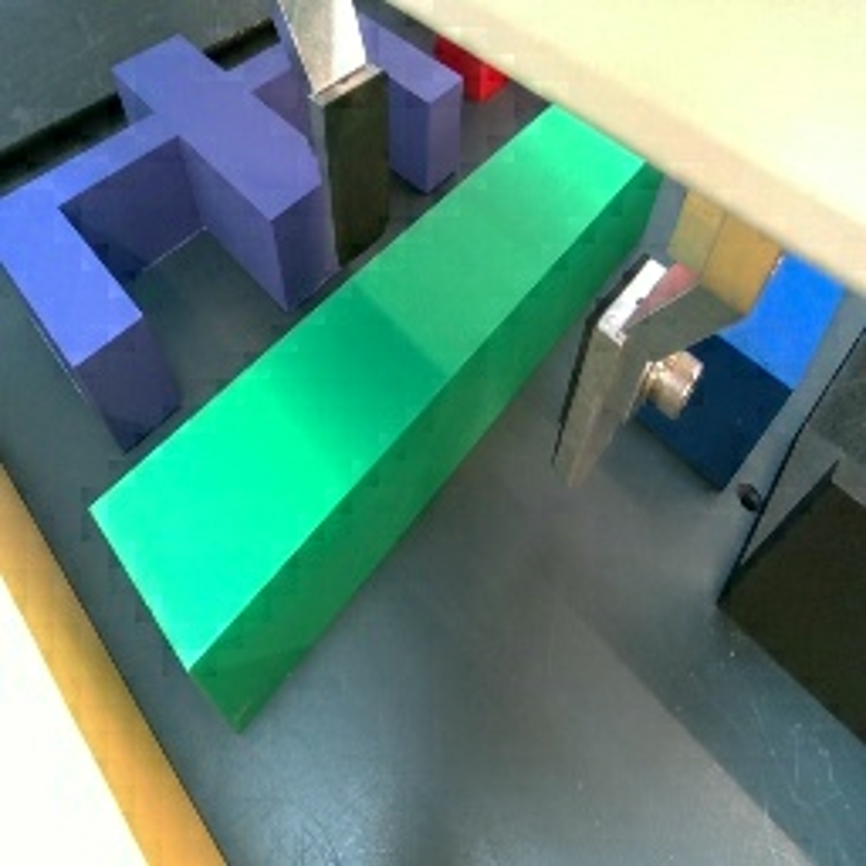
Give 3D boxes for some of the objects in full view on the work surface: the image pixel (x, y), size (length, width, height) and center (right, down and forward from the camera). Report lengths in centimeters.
1. green rectangular block: [245, 532]; [18.0, 3.9, 3.7]; [0.3, -1.8, 15.7] cm

